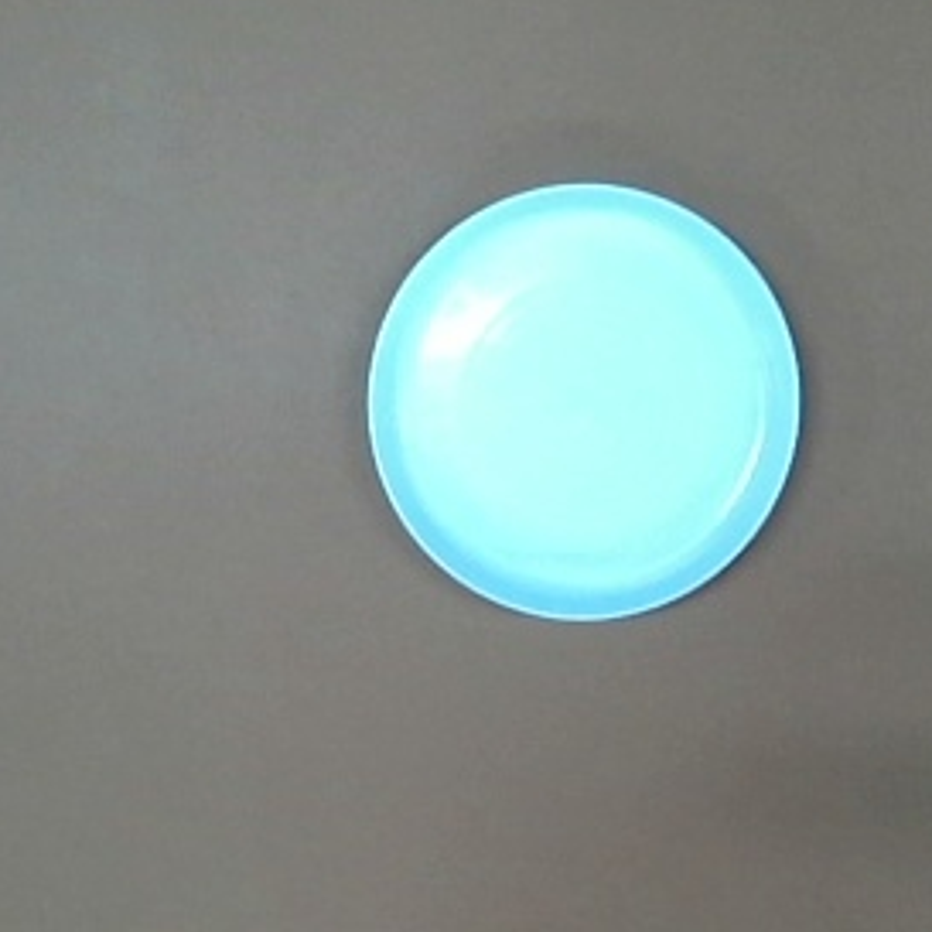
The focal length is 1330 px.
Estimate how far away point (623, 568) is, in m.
0.590
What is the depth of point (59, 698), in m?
0.621
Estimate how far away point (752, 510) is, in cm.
57.4
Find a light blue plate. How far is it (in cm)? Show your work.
Position in the image: (582, 360)
Opposite edges: (583, 186), (583, 619)
Apparent size = 619 - 186 = 433 px
True size ~ 18.6 cm
Distance from the camera = focal length * true size / apparent size = 1330 * 18.6 / 433 = 57.1 cm
